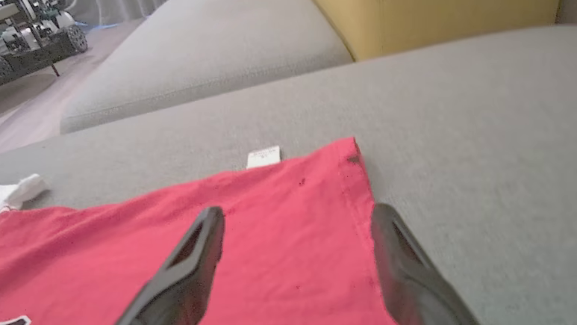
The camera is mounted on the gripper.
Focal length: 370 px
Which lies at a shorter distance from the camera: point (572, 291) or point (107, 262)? Point (572, 291)
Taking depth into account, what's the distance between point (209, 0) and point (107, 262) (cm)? 102.9 cm
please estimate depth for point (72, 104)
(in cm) 68.5 cm
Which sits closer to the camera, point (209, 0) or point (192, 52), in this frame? Point (192, 52)
